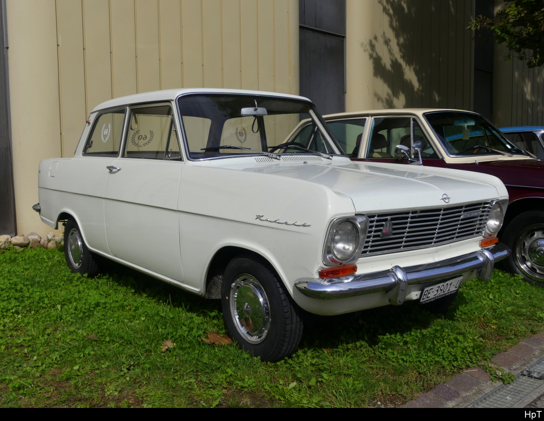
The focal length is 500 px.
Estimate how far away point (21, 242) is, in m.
6.336
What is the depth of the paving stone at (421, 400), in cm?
273.2
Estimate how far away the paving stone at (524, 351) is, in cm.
344.1
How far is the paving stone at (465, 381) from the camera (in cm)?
296.7
